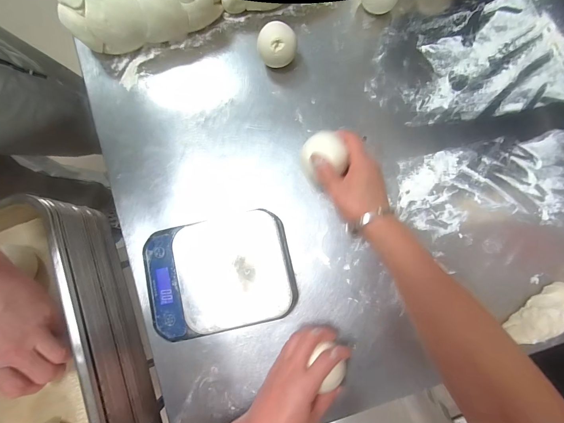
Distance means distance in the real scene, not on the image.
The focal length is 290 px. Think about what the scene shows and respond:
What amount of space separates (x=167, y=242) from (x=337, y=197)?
0.829 feet

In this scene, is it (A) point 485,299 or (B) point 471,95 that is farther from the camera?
(B) point 471,95

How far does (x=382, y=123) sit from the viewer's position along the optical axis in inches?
17.78

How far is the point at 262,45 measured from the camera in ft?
1.383

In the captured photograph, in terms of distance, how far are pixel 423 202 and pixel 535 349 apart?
25.1cm

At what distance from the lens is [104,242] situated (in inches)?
17.74

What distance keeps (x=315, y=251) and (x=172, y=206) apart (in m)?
0.230

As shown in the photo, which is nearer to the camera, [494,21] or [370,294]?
[370,294]

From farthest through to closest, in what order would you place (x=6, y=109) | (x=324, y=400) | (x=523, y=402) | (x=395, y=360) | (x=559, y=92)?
(x=6, y=109) > (x=559, y=92) > (x=395, y=360) > (x=324, y=400) > (x=523, y=402)

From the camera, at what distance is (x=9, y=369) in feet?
1.033

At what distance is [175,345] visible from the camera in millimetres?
418

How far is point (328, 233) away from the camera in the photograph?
43.1 centimetres

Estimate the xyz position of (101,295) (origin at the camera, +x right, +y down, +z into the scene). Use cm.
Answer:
(-24.8, 11.6, 40.3)

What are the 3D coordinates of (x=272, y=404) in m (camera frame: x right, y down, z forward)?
(-0.010, 0.211, 0.316)

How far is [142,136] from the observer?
462 millimetres

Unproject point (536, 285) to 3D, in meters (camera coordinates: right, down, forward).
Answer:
(0.362, 0.105, 0.403)

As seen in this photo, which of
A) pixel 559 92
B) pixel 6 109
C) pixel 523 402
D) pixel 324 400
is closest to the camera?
pixel 523 402

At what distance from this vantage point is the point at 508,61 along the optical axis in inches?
17.89

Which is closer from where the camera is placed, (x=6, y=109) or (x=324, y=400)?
(x=324, y=400)

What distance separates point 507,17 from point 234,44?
17.60 inches

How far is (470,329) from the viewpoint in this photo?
25.7 cm

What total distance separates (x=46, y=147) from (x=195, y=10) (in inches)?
24.35

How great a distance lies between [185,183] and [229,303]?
0.195 metres
